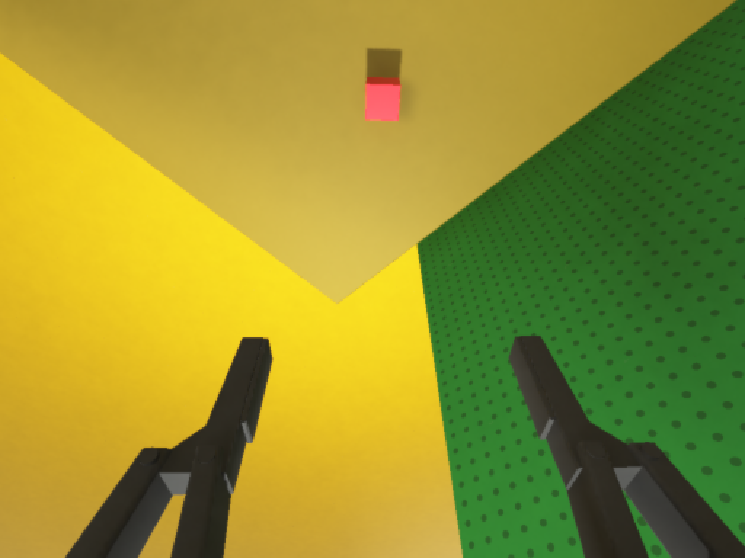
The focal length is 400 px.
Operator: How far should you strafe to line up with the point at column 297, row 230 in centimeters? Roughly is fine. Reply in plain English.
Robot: With respect to the gripper tips, the lateral displacement of the point at column 297, row 230 is 9 cm to the left.
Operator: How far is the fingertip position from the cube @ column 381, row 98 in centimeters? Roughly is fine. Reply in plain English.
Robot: The cube @ column 381, row 98 lies roughly 27 cm from the fingertips.
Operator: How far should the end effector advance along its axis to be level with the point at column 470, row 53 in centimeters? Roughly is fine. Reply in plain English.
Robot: The gripper's remaining advance to be level with the point at column 470, row 53 is 29 cm.
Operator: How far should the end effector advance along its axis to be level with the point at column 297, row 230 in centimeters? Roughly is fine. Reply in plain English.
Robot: For the fingertips to be even with the point at column 297, row 230, the arm must advance 30 cm.
